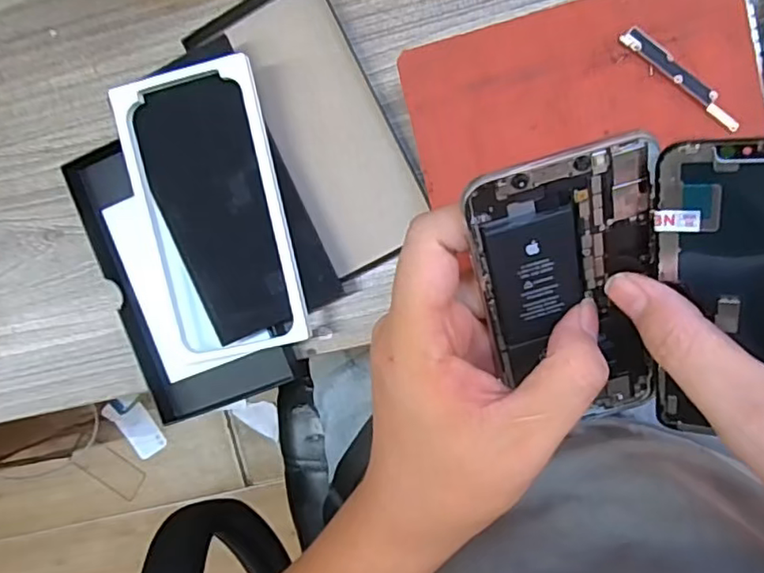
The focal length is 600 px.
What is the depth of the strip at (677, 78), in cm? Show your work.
Opposite edges: (624, 32), (740, 126)
Actual size ~ 6.9 cm
Size in the image = sqrt((740 - 624)**2 + (126 - 32)**2) = 149 px
Distance from the camera = focal length * actual size / size in the image = 600 * 6.9 / 149 = 27.8 cm
